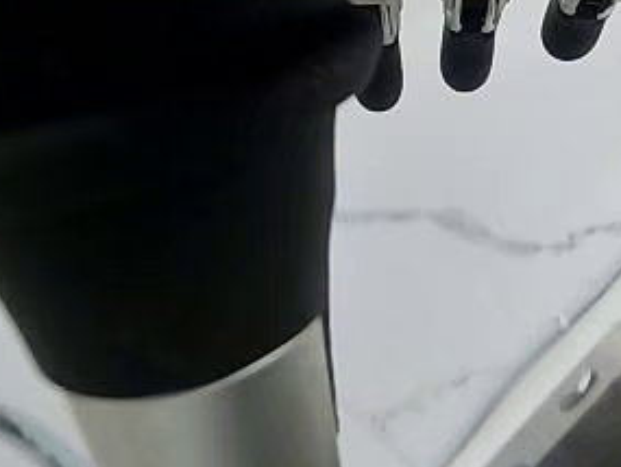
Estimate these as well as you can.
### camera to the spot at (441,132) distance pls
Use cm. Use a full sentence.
In camera coordinates, the spot at (441,132) has a depth of 51.6 centimetres.

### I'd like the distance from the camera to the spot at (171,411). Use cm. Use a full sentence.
The distance between the lens and the spot at (171,411) is 6.8 centimetres.

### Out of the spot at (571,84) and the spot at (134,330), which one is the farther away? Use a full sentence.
Given the spot at (571,84) and the spot at (134,330), the farther one from the lens is the spot at (571,84).

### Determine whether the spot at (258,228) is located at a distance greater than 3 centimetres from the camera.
yes

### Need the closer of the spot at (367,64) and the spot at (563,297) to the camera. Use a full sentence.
From the camera's viewpoint, the closer of the spot at (367,64) and the spot at (563,297) is the spot at (367,64).

